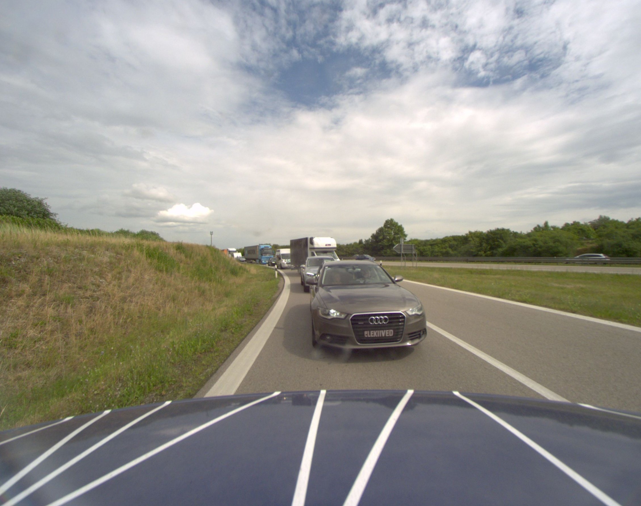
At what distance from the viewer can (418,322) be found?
387 cm

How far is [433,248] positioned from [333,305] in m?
64.1

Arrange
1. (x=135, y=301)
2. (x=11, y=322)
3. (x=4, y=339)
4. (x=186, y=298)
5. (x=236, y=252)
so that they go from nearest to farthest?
(x=4, y=339)
(x=11, y=322)
(x=135, y=301)
(x=186, y=298)
(x=236, y=252)

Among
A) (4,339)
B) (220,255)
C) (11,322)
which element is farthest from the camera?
(220,255)

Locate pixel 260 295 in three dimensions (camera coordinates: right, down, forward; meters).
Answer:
(-2.65, 1.92, 11.50)

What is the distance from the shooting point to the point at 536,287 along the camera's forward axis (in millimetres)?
13723

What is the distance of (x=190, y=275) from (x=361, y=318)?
12607mm

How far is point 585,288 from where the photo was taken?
13.1 m

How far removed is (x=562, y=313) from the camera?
258 inches

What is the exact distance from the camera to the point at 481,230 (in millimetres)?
59172

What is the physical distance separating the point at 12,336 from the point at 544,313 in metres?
12.0

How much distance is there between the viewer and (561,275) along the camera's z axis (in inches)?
735

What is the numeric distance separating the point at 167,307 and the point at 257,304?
314cm

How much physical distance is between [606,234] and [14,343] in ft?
210

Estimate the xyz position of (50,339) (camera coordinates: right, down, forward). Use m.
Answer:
(-5.57, 1.79, 5.35)

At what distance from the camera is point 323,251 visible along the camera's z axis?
20.5 m

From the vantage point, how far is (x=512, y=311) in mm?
7046

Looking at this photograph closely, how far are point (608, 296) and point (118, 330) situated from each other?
18958 millimetres

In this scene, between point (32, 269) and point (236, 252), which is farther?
point (236, 252)

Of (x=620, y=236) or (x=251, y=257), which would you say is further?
(x=251, y=257)

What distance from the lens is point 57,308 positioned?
20.3 feet

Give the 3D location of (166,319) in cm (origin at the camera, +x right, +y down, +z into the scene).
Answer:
(-481, 208, 807)

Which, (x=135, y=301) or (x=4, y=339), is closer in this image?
(x=4, y=339)
